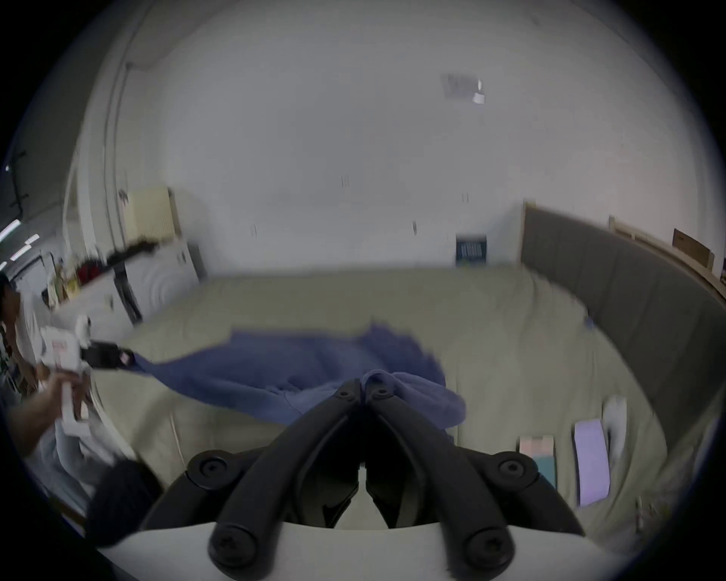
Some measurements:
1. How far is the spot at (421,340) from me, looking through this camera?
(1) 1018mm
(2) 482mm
2
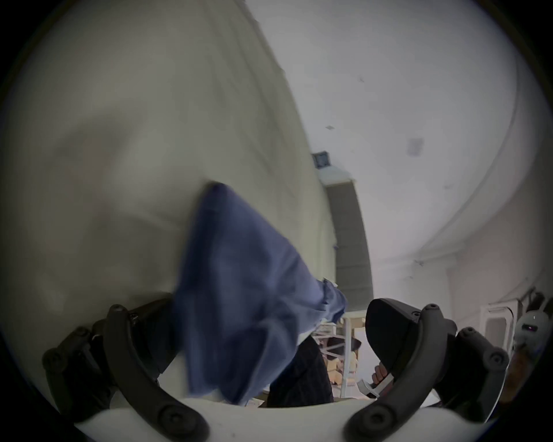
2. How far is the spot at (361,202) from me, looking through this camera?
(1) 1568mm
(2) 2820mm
1
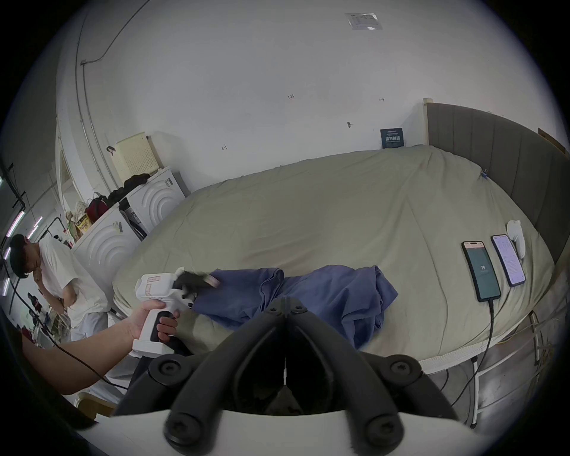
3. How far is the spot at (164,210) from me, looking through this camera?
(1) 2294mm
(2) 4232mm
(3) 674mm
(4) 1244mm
4
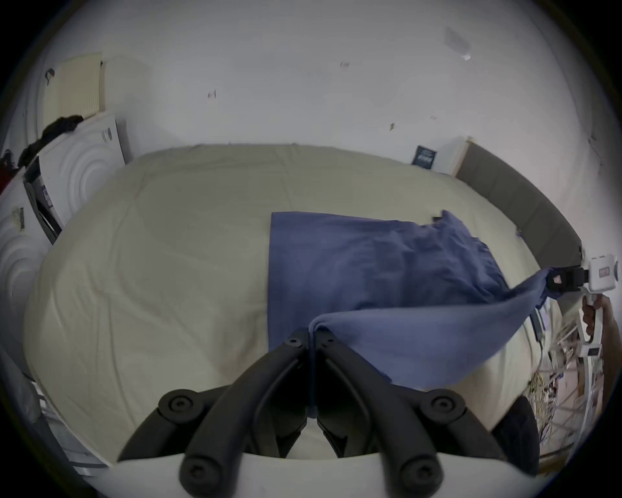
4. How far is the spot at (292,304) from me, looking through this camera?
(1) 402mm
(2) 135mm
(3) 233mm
3
